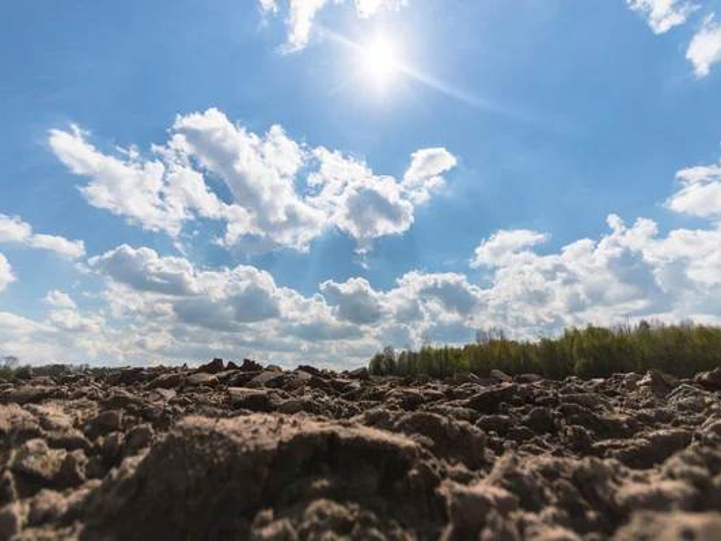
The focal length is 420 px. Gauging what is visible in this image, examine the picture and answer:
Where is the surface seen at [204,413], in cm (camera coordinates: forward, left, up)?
(351, 131, -121)

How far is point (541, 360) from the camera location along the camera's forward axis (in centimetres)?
1161

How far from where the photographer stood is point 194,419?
8.15ft

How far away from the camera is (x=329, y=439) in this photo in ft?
7.77

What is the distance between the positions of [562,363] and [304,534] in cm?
1122

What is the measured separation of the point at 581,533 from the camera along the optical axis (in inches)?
66.9

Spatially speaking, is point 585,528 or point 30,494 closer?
point 585,528

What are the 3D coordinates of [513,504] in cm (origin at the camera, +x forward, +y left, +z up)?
(180, -65, -100)

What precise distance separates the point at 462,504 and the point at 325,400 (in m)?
2.88

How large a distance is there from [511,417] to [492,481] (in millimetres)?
1699

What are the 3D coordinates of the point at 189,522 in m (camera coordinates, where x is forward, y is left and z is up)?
(1.95, 0.80, -1.18)

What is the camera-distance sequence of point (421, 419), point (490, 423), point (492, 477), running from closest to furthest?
point (492, 477) < point (421, 419) < point (490, 423)

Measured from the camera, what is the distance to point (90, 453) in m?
2.69

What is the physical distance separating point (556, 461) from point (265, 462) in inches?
60.3

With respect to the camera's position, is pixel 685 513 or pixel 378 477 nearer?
pixel 685 513

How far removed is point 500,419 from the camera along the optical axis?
342 centimetres

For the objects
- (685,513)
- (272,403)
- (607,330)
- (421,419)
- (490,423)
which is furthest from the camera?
(607,330)

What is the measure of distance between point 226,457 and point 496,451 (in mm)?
1795

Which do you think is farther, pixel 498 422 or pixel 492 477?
pixel 498 422

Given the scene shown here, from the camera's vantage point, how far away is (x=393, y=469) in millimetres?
2213

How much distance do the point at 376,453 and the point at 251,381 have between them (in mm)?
4007

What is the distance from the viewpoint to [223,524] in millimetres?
1929

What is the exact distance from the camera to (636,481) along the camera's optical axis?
1926mm
